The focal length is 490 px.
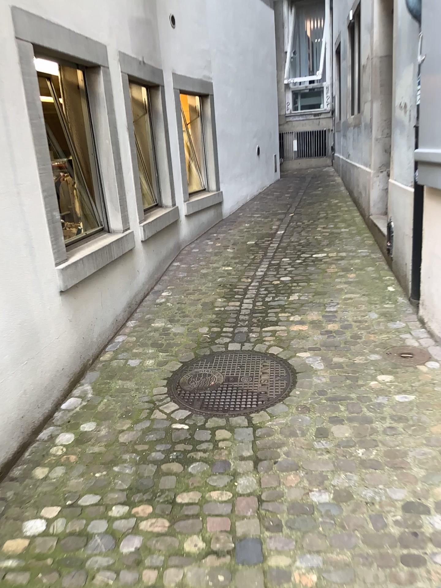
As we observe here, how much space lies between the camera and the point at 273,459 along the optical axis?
216 cm

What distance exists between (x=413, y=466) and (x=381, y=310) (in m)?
1.65

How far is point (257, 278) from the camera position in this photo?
4.42 metres

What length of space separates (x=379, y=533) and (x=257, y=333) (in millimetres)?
1776

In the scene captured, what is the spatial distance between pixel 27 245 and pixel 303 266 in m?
2.76

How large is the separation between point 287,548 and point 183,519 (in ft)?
1.36

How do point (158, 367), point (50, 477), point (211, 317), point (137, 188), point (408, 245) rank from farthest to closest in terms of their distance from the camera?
point (137, 188)
point (211, 317)
point (408, 245)
point (158, 367)
point (50, 477)

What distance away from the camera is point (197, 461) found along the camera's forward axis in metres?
2.20

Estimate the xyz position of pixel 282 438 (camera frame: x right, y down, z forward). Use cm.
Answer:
(30, 71, 229)

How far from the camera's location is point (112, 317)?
3.58 meters

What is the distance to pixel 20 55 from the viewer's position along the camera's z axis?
95.7 inches

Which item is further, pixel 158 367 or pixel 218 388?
pixel 158 367

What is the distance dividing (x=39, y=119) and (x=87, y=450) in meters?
1.71

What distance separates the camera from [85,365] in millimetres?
3111

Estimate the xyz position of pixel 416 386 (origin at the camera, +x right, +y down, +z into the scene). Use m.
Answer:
(1.04, 0.52, 2.59)

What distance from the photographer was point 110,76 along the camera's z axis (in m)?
3.62

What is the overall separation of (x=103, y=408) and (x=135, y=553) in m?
1.01

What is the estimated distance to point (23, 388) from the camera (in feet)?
7.85

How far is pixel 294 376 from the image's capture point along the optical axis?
111 inches

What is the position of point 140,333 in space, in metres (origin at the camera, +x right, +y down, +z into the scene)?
(-0.58, 0.33, 3.55)

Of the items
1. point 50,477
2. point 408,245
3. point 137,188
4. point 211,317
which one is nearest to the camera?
point 50,477

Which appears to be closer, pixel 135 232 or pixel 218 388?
pixel 218 388

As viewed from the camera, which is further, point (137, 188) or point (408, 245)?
point (137, 188)
